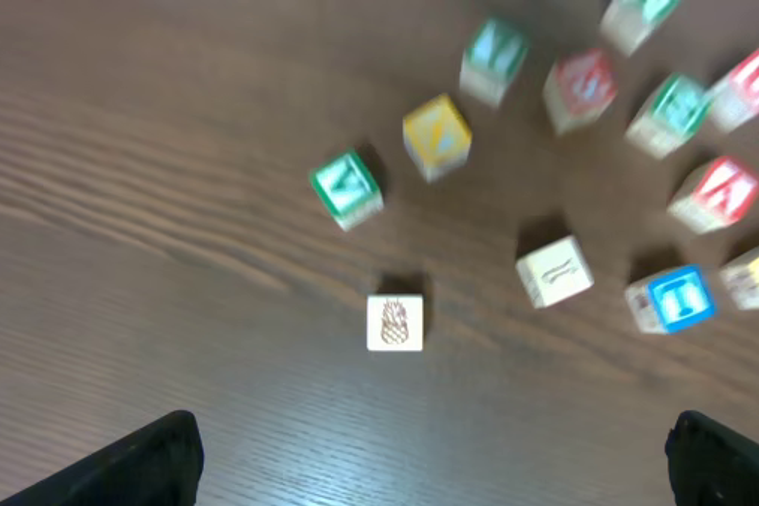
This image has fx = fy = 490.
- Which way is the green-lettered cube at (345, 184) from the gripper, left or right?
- That's left.
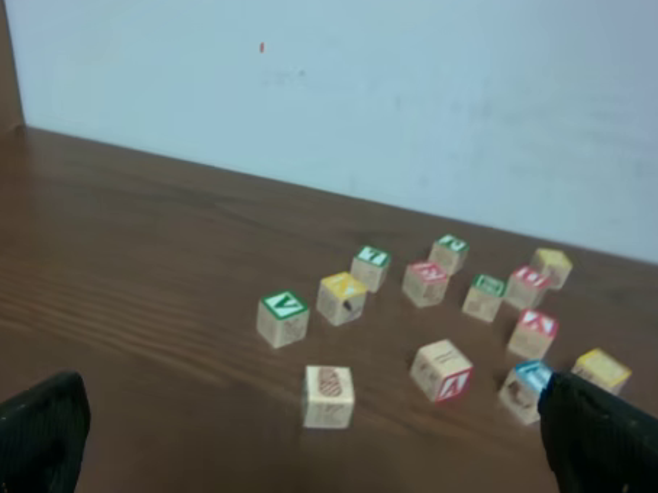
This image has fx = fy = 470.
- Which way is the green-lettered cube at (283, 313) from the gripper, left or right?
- That's left.
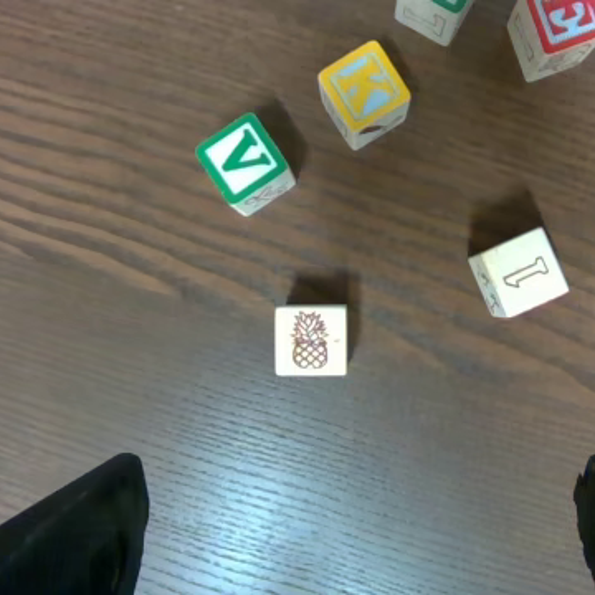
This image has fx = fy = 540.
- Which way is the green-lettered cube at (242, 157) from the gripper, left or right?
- That's left.
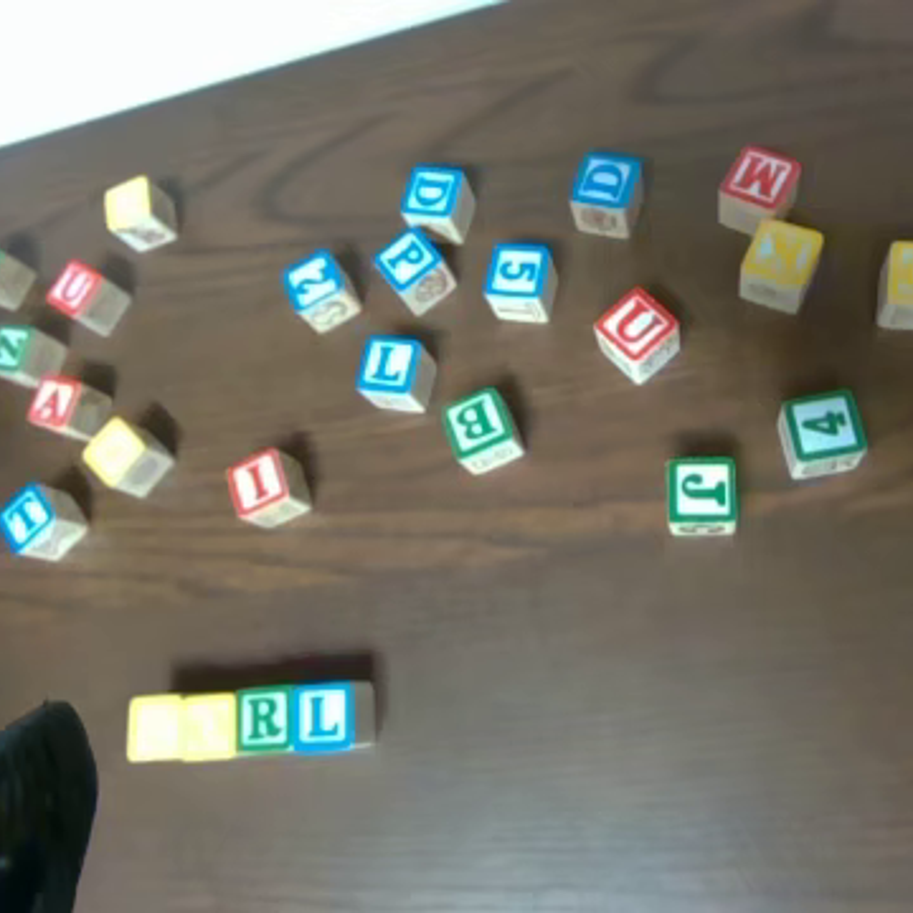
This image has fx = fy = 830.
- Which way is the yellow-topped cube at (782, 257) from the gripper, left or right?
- That's right.
